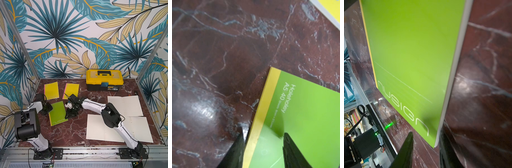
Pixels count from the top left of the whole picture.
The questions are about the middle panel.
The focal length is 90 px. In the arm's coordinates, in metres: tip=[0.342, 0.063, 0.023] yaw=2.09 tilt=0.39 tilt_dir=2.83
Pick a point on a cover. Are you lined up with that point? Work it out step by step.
Cover: at (318, 116)
Spot straight below the gripper: (261, 132)
Offset right in the image ≈ 0.071 m
Offset up in the image ≈ 0.008 m
Image right, in the arm's axes = (cos(yaw), sin(yaw)) = (cos(2.09), sin(2.09)) = (-0.496, 0.868)
Image up, in the arm's axes = (-sin(yaw), cos(yaw)) = (-0.868, -0.496)
Move = offset right * image right + offset up * image up = 0.071 * (-0.496, 0.868) + 0.008 * (-0.868, -0.496) = (-0.042, 0.058) m
Goal = tip + move = (0.342, 0.063) + (-0.042, 0.058) = (0.300, 0.121) m
Length of the move = sqrt((-0.042)^2 + 0.058^2) = 0.072 m
Lined up (within 0.02 m)? 0.072 >= 0.02, so no
